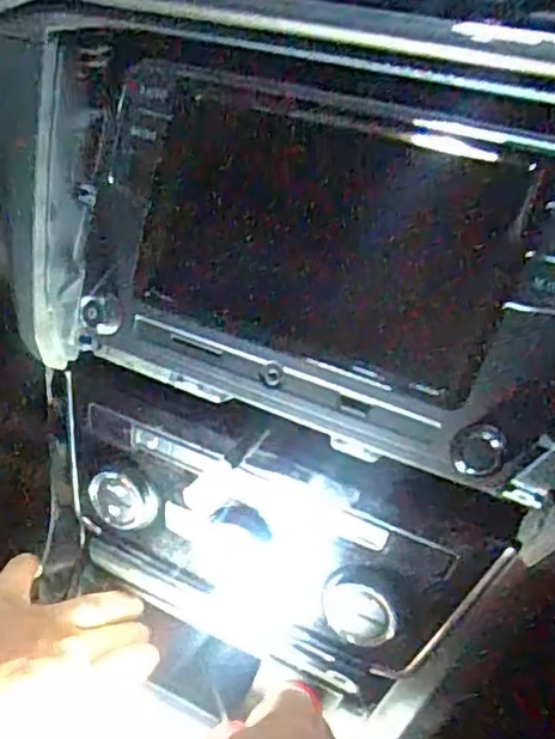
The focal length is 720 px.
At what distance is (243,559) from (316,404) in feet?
0.37

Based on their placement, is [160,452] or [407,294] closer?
[407,294]

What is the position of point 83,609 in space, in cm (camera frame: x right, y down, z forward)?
(-10.9, 13.5, 38.3)

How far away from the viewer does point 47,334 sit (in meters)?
0.37

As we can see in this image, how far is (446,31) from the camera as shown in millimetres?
289

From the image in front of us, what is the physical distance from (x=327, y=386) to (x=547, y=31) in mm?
147

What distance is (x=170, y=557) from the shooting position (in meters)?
0.39

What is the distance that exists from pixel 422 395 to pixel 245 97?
0.15 m

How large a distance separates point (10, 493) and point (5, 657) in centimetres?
61.1

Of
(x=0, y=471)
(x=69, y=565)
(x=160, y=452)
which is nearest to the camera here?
(x=160, y=452)

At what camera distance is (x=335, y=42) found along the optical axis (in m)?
0.30

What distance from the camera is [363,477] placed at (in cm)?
33.9

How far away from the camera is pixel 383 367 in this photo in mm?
301

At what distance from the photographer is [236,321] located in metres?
0.32

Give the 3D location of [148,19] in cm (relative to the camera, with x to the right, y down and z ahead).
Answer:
(-5.8, -15.3, 33.0)

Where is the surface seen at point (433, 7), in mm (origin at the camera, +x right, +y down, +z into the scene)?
(56, -132, 291)

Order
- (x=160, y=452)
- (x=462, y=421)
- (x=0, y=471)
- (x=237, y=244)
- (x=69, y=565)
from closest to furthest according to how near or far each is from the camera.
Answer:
(x=462, y=421)
(x=237, y=244)
(x=160, y=452)
(x=69, y=565)
(x=0, y=471)

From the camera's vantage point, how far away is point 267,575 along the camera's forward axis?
37.6cm

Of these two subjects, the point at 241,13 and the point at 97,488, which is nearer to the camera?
the point at 241,13

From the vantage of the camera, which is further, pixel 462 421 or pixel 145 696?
pixel 145 696

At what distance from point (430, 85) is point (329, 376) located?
11.6 cm

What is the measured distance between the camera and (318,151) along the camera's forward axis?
313mm
